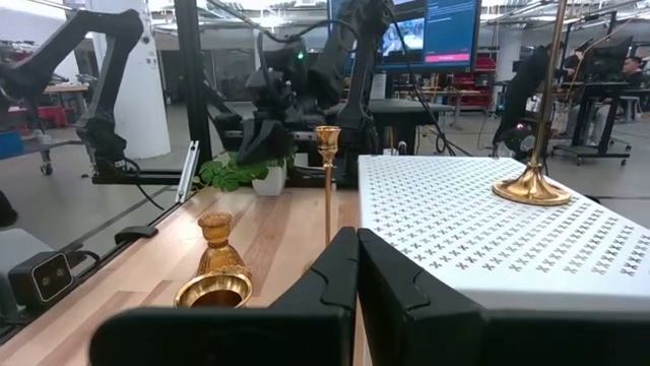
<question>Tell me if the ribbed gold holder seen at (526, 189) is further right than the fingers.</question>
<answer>yep</answer>
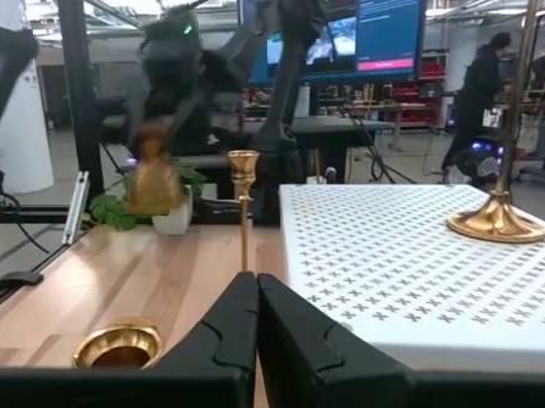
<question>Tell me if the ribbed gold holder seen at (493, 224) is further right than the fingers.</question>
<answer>yep</answer>
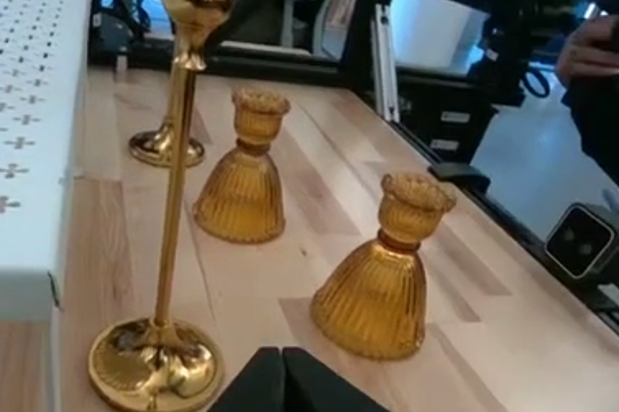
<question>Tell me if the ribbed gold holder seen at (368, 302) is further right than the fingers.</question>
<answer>yep</answer>
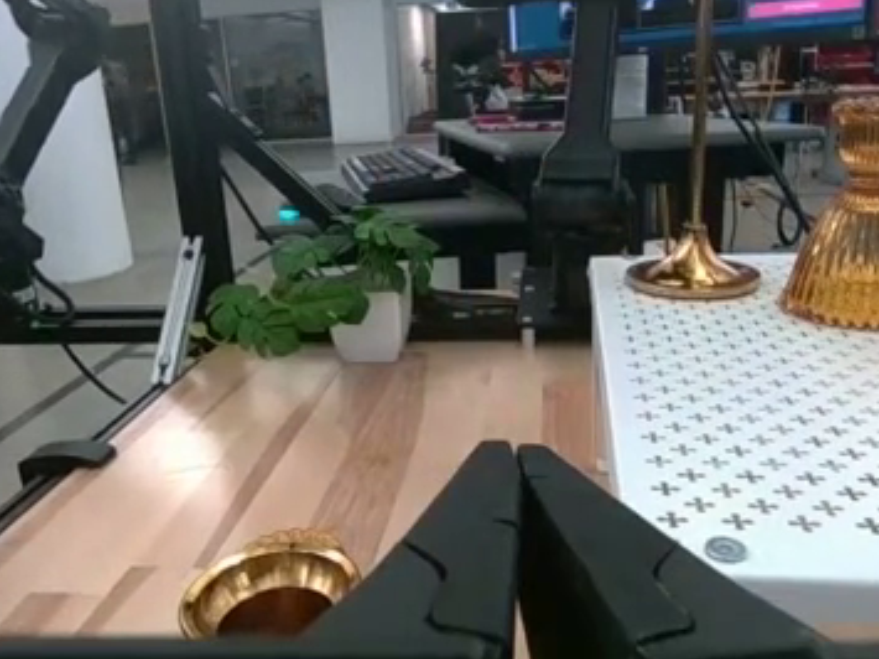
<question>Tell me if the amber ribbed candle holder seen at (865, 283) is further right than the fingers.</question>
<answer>yep</answer>
